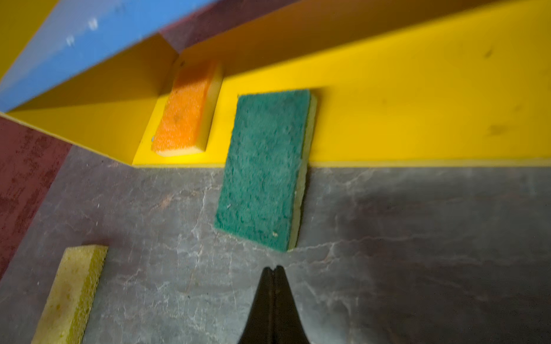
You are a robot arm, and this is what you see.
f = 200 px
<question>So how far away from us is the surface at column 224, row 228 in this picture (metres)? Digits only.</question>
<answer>0.167</answer>
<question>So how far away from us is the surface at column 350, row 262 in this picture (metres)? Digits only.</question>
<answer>0.137</answer>
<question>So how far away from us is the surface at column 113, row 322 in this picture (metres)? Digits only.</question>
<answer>0.209</answer>
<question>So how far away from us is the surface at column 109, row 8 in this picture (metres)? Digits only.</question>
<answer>0.067</answer>
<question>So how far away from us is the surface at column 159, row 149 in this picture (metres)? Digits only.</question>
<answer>0.224</answer>
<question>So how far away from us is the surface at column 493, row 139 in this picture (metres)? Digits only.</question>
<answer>0.117</answer>
